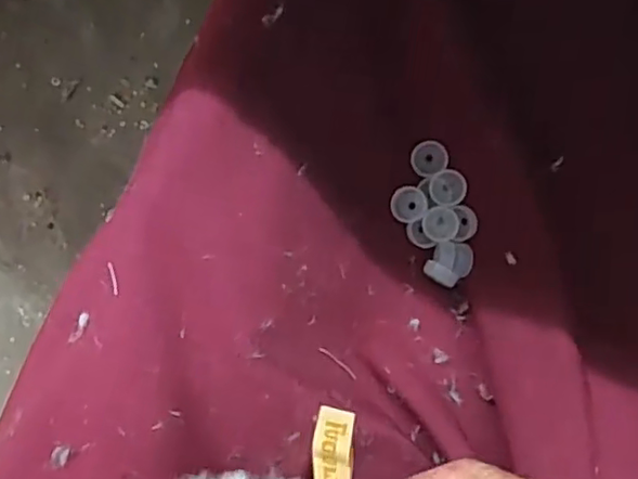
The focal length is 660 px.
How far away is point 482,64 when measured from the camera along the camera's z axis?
303 mm

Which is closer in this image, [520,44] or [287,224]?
[287,224]

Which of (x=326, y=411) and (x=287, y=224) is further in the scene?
(x=287, y=224)

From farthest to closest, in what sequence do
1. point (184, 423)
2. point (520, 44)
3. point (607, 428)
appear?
1. point (520, 44)
2. point (607, 428)
3. point (184, 423)

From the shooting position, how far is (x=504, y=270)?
0.29 metres

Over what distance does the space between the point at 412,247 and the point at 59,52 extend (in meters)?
0.76

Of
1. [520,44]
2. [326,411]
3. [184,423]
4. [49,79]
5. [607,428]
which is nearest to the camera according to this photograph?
[326,411]

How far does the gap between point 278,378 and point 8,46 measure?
83.2 centimetres

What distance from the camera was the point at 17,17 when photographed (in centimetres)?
90.1

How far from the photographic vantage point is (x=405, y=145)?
0.31 meters

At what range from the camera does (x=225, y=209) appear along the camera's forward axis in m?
0.26

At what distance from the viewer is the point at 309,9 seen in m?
0.28

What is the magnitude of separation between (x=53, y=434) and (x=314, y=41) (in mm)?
190

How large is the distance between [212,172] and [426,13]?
0.12 metres

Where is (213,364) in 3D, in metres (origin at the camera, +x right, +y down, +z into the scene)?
(-0.041, 0.048, 0.257)

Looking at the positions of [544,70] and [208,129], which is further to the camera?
[544,70]

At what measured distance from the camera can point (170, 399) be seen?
0.808 feet

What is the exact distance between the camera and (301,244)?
0.28m

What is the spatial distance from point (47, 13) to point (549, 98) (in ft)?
2.61

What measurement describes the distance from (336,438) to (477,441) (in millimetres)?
132

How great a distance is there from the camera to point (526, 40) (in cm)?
30.7

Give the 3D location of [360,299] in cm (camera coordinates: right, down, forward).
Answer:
(1.9, 2.8, 30.8)

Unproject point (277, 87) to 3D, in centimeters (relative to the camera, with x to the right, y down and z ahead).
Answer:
(-1.7, -6.4, 28.0)
